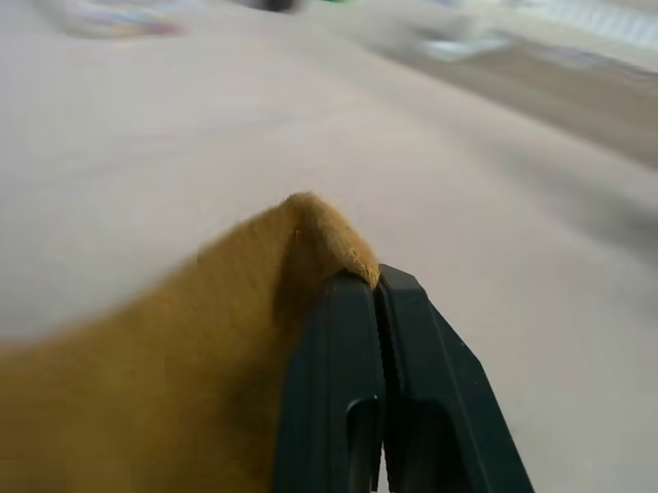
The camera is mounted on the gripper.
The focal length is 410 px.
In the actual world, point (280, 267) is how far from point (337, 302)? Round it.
about 0.05 m

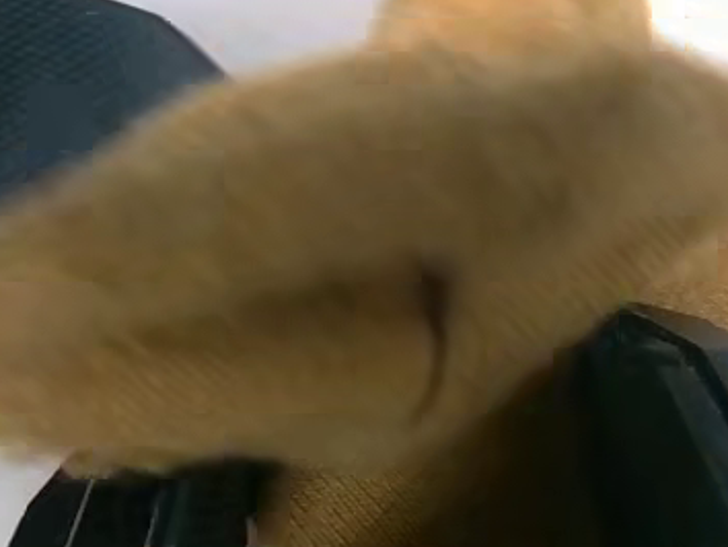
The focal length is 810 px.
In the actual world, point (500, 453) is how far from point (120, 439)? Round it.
about 0.04 m

